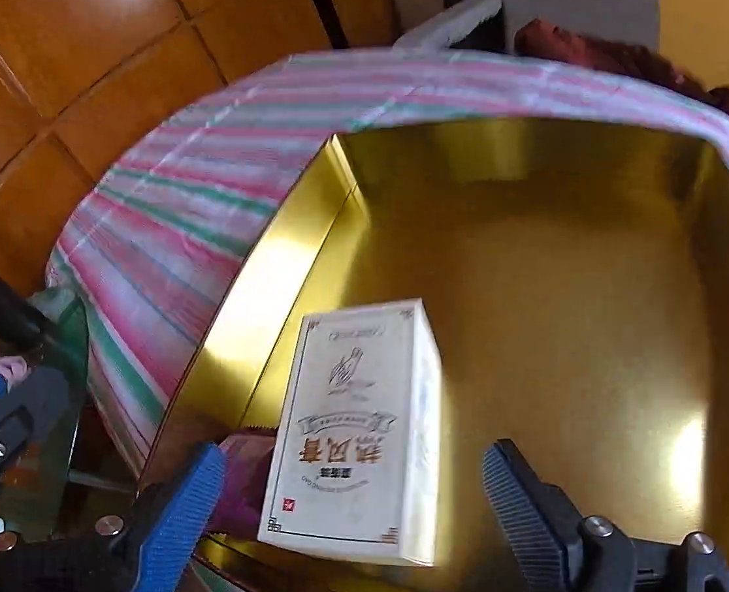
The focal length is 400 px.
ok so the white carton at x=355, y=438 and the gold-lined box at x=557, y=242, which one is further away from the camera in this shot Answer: That would be the gold-lined box.
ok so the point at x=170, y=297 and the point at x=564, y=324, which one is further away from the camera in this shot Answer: That would be the point at x=170, y=297.
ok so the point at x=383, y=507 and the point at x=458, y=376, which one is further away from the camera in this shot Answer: That would be the point at x=458, y=376.
